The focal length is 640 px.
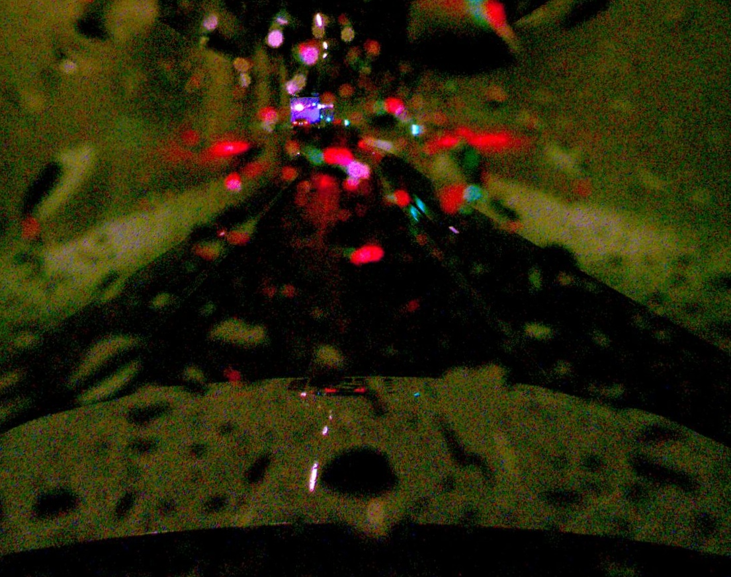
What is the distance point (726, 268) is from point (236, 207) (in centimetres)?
1008

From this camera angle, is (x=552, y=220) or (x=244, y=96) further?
(x=244, y=96)

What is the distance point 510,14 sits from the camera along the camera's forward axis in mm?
8621

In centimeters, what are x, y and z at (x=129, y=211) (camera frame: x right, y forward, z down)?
(-257, 688, -80)

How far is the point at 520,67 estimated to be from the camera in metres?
8.51

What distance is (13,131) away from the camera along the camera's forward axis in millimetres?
4292

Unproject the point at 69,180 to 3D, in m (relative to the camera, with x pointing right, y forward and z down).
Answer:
(-2.51, 5.27, -0.88)

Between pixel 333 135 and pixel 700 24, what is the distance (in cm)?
1890

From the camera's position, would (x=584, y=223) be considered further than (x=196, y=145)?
No

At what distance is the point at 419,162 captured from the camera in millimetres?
21078

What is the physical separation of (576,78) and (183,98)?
557 cm

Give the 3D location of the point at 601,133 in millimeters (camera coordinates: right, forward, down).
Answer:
(2275, 6132, -1457)

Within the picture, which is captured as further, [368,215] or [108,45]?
[368,215]

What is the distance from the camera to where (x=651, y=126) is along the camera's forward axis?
16.8 feet

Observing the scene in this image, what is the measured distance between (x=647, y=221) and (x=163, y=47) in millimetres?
6238

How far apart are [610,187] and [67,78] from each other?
198 inches

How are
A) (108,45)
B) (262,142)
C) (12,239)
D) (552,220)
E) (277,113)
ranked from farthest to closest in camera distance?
(277,113)
(262,142)
(552,220)
(108,45)
(12,239)

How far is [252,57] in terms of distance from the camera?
53.3ft

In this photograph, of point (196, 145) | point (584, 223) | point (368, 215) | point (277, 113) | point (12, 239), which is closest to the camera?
point (12, 239)

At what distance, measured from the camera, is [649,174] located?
210 inches

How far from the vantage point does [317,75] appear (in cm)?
4696

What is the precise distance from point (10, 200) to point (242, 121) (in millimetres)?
10591

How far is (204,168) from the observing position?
34.4ft
